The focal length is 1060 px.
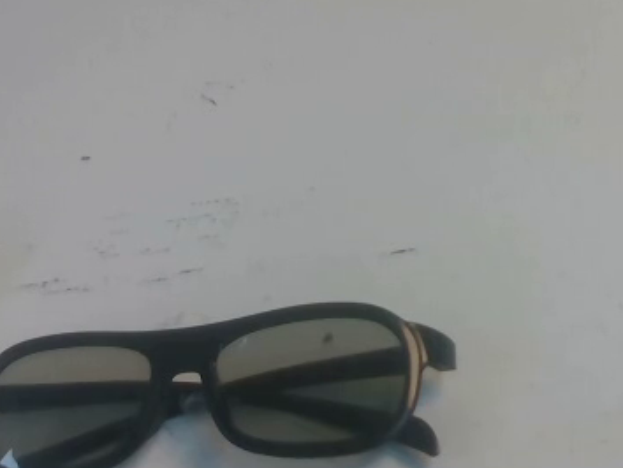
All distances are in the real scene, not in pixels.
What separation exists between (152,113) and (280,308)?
18.4 centimetres

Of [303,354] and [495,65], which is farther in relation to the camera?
[495,65]

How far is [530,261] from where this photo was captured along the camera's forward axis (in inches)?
14.28

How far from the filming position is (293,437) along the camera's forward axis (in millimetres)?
322

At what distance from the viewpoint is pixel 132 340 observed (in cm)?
35.6

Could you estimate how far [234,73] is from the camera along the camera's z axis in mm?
513

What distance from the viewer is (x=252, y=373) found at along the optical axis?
33.2 cm

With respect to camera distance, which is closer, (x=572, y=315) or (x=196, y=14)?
(x=572, y=315)

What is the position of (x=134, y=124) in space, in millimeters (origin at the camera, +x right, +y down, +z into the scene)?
(-79, -49, 498)

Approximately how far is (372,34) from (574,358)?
233 mm

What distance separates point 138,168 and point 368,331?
0.572ft

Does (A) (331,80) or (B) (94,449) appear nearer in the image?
(B) (94,449)

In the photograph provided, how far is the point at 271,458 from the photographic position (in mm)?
330

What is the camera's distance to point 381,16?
52.1 cm

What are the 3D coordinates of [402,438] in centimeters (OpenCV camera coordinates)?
(2.7, 6.2, 32.0)

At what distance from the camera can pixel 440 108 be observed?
1.471 ft

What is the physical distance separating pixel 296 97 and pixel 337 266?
4.80 inches

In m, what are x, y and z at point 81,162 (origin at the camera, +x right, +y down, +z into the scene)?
(-0.100, -0.031, 0.484)

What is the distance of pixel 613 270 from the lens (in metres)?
0.35

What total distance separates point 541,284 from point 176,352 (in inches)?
4.84

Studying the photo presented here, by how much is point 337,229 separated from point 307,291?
34 mm
